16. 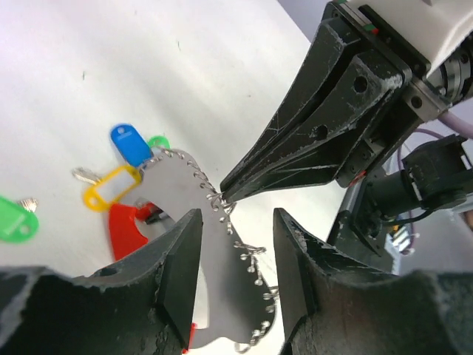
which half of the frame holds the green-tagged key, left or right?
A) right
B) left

B)

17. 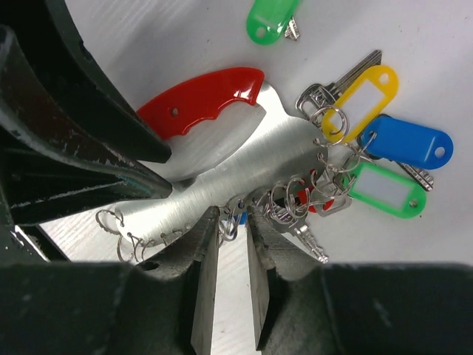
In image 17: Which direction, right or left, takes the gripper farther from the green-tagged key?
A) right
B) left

B)

